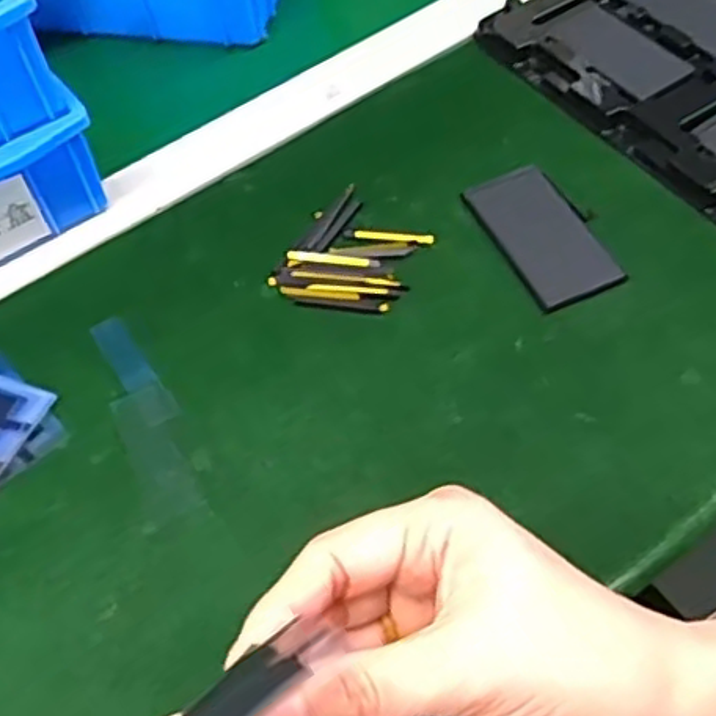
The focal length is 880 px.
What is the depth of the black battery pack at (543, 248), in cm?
44.3
